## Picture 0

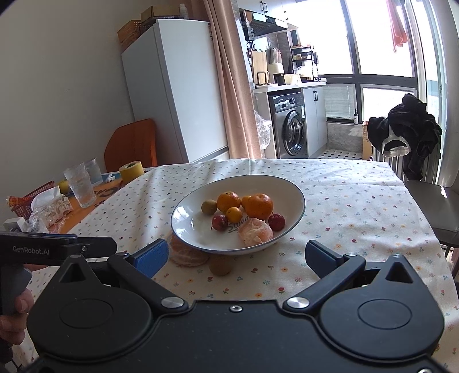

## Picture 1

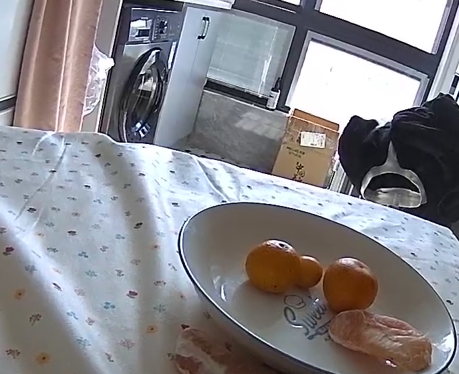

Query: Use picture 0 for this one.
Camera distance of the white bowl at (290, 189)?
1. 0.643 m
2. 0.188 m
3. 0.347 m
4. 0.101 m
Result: 3.
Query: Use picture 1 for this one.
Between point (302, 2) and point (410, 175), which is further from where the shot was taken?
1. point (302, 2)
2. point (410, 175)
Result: 1.
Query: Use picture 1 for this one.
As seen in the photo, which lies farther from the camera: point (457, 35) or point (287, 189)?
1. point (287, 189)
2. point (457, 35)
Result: 2.
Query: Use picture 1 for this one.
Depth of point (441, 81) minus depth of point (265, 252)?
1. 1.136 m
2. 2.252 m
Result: 2.
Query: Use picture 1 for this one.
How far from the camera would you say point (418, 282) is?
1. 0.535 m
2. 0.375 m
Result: 2.
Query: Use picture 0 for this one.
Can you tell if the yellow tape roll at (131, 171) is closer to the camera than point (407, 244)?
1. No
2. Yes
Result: 1.
